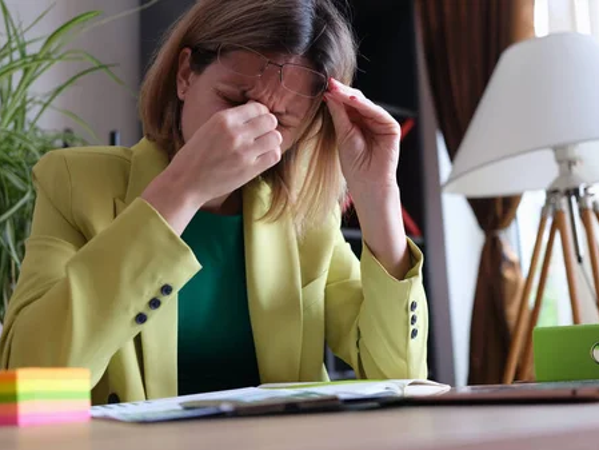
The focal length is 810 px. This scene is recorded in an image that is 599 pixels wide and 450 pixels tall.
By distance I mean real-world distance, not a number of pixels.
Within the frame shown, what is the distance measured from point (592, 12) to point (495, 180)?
563 millimetres

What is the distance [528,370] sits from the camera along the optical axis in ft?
6.87

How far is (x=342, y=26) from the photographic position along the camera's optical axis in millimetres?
1220

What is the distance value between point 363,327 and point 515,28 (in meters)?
1.65

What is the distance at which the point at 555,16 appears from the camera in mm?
2289

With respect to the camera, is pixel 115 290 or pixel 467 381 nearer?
pixel 115 290

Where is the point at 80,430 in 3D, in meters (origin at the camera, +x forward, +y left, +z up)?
(0.44, 0.12, -0.11)

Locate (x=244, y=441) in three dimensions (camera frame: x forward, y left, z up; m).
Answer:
(0.35, 0.02, -0.09)

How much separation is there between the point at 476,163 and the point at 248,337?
0.82 meters

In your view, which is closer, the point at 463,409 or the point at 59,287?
the point at 463,409

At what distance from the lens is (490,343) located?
2.41m

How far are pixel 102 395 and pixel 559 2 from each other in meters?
1.80

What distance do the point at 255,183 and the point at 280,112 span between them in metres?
0.18

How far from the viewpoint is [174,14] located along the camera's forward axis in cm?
263

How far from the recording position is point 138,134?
2618 mm

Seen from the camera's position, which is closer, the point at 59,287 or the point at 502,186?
the point at 59,287

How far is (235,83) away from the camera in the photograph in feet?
3.54

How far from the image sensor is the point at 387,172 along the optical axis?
112cm

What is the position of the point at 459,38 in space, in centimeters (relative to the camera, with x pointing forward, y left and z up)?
(262, -52, 60)

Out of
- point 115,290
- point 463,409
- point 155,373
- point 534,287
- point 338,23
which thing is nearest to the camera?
point 463,409

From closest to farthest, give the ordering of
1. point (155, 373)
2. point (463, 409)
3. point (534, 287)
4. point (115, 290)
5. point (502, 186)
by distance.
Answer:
1. point (463, 409)
2. point (115, 290)
3. point (155, 373)
4. point (502, 186)
5. point (534, 287)

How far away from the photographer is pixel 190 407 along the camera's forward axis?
0.53 metres

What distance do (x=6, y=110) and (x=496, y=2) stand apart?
1.53m
